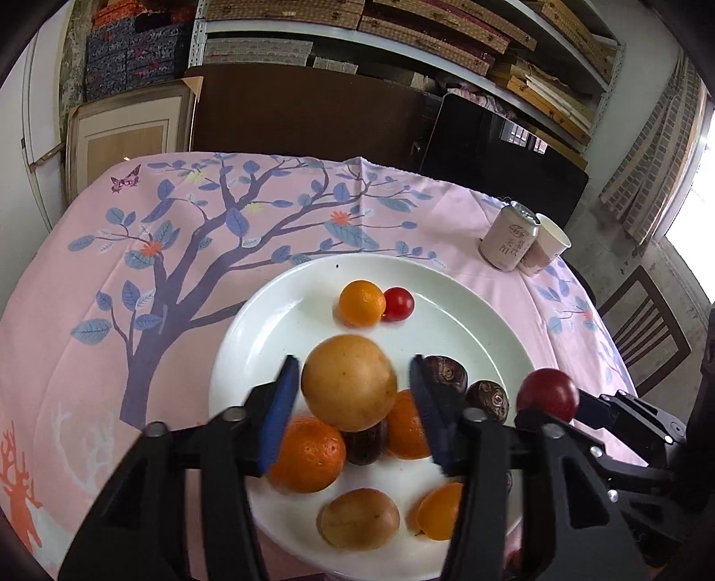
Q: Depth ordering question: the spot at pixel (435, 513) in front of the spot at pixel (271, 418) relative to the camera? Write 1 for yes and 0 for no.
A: 0
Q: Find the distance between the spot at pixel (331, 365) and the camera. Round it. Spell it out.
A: Ten centimetres
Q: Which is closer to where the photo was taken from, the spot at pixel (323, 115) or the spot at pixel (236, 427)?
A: The spot at pixel (236, 427)
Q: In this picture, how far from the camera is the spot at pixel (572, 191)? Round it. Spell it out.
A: One hundred four centimetres
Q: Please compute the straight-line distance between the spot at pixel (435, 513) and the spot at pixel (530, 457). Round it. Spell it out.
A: Nine centimetres
